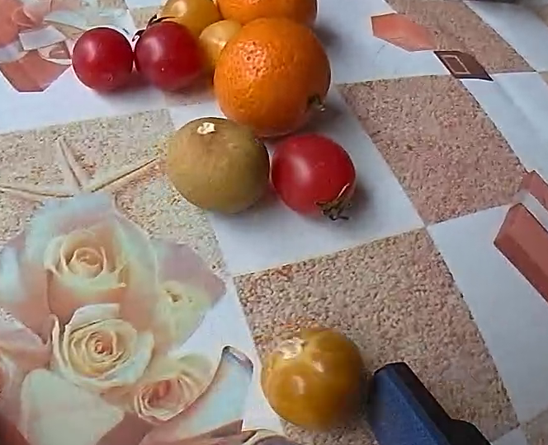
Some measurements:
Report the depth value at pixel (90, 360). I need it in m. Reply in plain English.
The camera is separated from pixel (90, 360) by 0.110 m.
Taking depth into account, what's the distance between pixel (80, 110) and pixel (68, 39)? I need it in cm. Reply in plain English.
distance from pixel (80, 110) to pixel (68, 39) is roughly 4.3 cm
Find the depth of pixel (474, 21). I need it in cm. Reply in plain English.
Seen from the camera, pixel (474, 21) lies at a depth of 25.0 cm.
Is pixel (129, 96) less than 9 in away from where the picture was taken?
yes
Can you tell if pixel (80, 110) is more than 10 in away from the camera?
no
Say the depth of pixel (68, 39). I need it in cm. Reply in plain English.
The depth of pixel (68, 39) is 17.6 cm.
